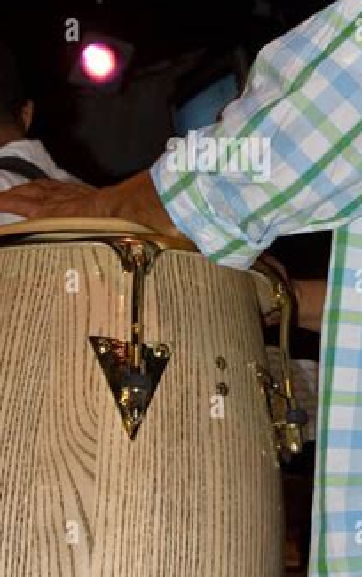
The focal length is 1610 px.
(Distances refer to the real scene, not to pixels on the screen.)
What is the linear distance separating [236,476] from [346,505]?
344 mm

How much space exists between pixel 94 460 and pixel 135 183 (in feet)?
0.94

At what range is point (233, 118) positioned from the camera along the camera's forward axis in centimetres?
139

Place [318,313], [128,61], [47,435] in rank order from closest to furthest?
[47,435]
[318,313]
[128,61]

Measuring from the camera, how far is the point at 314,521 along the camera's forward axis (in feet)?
4.53

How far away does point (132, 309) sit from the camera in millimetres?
1683

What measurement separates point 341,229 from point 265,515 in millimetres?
431

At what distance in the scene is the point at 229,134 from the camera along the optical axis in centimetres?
138

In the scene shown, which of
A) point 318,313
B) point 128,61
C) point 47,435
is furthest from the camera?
point 128,61

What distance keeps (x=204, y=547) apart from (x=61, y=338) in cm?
26

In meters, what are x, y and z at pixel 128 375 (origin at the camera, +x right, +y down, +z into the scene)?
(-0.05, 0.09, 1.64)

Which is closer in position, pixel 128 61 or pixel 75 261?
pixel 75 261

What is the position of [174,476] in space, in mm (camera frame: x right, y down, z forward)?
(-6, 190, 1637)

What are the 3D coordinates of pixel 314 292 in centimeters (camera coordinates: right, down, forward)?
(17, 0, 201)

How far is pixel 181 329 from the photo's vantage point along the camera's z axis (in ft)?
5.60

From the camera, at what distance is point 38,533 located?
1.59m

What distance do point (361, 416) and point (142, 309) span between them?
39cm

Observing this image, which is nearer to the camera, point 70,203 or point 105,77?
point 70,203

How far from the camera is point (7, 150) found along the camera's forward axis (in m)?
2.95

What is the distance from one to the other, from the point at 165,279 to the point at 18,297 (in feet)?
0.51

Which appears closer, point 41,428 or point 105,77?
point 41,428

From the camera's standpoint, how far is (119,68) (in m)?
5.49

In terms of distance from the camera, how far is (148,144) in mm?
5540
